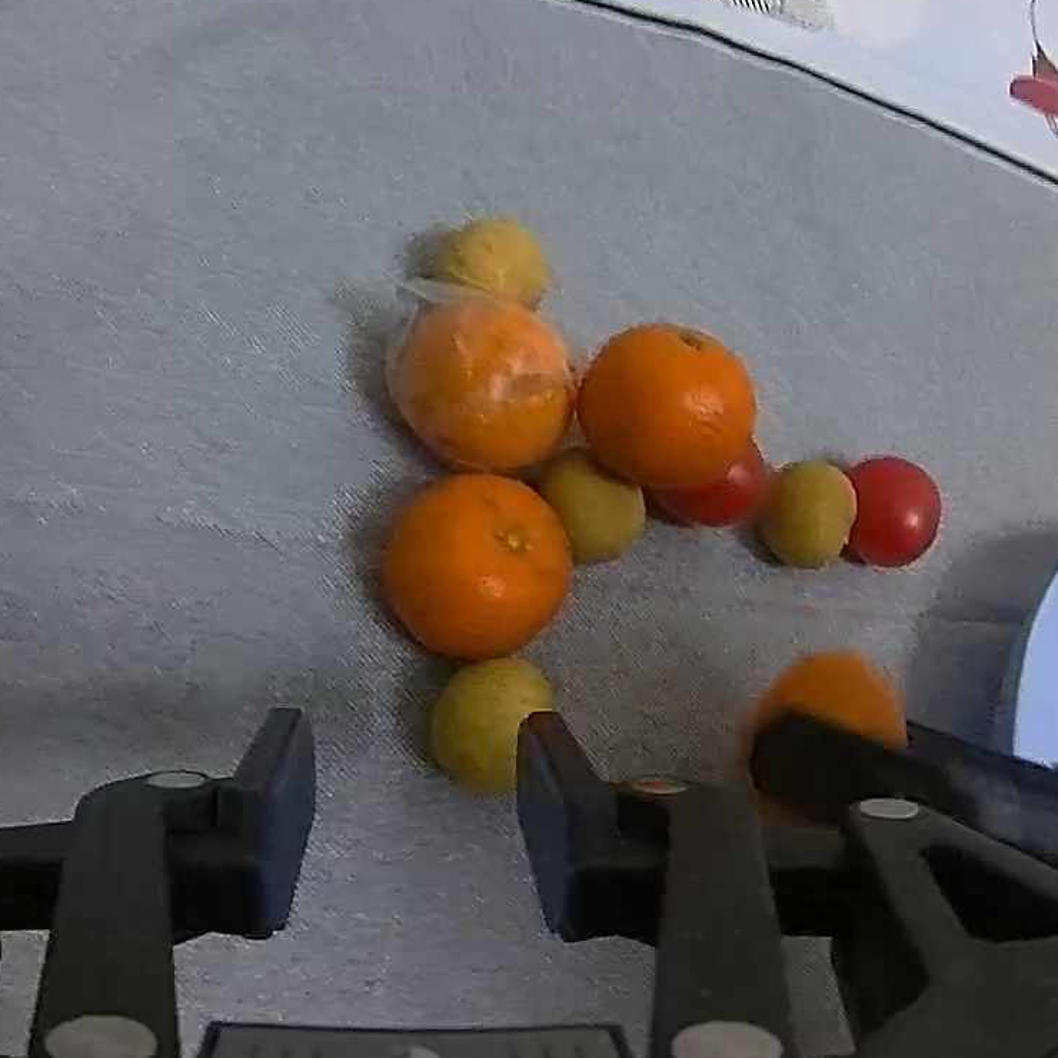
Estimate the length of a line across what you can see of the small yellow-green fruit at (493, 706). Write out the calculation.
Real size ≈ 2.7 cm
Endpoints: (456, 780), (518, 658)
Size in the image = √((518 − 456)² + (780 − 658)²) = 137 px
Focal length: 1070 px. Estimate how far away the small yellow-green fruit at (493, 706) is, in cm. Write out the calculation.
Depth = focal length × real size ÷ size in the image = 1070 × 2.7 ÷ 137 = 21.1 cm
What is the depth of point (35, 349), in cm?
21.8
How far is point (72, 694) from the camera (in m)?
0.19
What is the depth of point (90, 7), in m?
0.26
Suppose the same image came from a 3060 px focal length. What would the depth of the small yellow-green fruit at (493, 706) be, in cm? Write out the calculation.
Depth = focal length × real size ÷ size in the image = 3060 × 2.7 ÷ 137 = 60.3 cm
